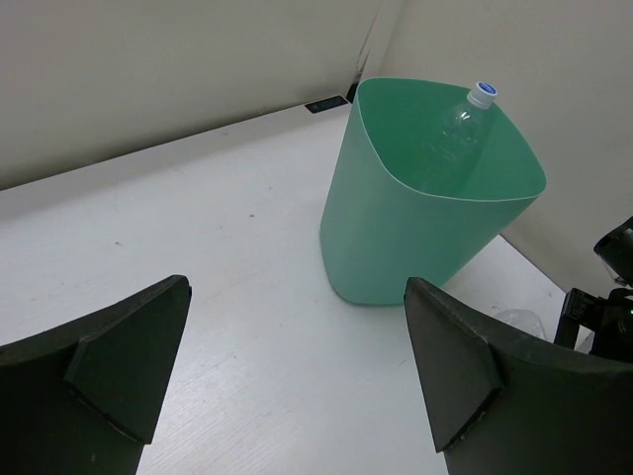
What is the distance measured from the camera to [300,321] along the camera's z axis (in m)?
0.547

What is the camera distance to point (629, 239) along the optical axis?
15.54 inches

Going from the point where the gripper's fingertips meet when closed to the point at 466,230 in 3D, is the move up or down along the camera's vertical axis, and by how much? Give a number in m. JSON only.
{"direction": "up", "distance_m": 0.029}

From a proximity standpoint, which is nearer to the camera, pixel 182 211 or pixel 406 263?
pixel 406 263

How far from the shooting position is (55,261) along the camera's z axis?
1.708 ft

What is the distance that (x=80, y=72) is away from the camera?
0.531 metres

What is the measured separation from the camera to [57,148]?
596mm

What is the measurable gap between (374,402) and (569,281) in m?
0.495

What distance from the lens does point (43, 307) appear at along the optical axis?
0.482 meters

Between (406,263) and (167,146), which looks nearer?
(406,263)

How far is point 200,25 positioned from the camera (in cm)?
58.2

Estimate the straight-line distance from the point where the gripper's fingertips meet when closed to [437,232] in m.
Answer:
0.303

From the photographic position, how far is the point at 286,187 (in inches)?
27.21

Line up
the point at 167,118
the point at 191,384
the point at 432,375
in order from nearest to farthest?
the point at 432,375
the point at 191,384
the point at 167,118

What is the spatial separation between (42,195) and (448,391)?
2.145 feet

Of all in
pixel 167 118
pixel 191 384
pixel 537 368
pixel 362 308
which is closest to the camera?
pixel 537 368

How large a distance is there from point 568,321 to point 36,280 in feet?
2.204

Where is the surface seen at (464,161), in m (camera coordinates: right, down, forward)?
(0.216, -0.110, 0.537)

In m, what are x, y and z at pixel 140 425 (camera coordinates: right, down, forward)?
(-0.048, 0.053, 0.111)

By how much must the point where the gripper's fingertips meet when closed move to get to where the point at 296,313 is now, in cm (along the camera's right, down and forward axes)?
(-1.3, 8.5, 40.3)

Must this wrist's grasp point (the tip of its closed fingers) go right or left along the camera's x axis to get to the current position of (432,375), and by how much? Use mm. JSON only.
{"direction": "right", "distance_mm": 42}

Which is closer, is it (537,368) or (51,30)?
(537,368)

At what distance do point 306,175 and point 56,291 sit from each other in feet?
1.418

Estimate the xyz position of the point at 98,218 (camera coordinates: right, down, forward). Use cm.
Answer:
(-31.3, -3.4, 57.3)

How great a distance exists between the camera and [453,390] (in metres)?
0.098

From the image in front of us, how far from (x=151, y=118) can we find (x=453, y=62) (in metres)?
0.570

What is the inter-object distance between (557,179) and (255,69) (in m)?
0.575
